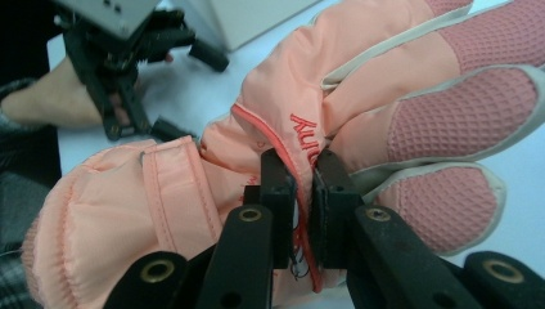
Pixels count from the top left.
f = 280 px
The camera is separated from the surface at (350, 92) by 10 cm.
In this image, the depth of the surface at (301, 70) is roughly 10 cm.
Of the surface at (143, 119) and the surface at (77, 157), the one nearer the lens is the surface at (143, 119).
The distance from the surface at (88, 41) to the surface at (543, 169) is 34 cm.
